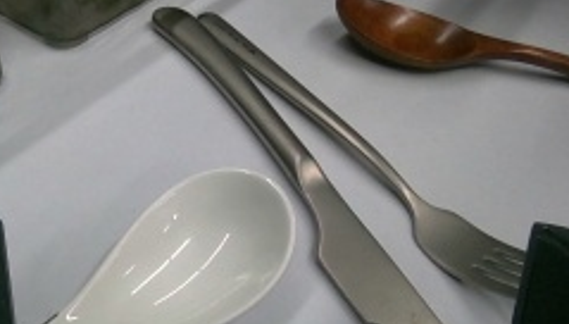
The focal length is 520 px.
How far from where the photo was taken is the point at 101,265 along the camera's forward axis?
13.3 cm

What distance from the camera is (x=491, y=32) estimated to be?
0.922ft

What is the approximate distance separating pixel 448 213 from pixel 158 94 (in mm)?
115

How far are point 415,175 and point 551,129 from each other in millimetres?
74

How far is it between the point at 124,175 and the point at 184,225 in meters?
0.039

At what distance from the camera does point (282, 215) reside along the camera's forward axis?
14.2 cm

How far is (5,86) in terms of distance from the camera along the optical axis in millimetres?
187

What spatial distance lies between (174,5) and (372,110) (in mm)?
104

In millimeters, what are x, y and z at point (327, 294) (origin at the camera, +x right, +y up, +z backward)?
(12, -39, -152)

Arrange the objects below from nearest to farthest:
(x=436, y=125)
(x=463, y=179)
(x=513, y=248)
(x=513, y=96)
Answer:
(x=513, y=248)
(x=463, y=179)
(x=436, y=125)
(x=513, y=96)

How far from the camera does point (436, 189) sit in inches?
7.62

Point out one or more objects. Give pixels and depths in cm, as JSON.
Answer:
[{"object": "white spoon", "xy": [189, 260], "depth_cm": 13.8}]

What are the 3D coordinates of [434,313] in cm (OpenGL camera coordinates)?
(4.3, -4.4, -15.3)

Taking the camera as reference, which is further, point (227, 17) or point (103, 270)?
point (227, 17)

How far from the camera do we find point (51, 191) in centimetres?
15.8

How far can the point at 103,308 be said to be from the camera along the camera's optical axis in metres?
0.128

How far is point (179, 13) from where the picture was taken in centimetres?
23.1

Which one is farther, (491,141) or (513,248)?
(491,141)
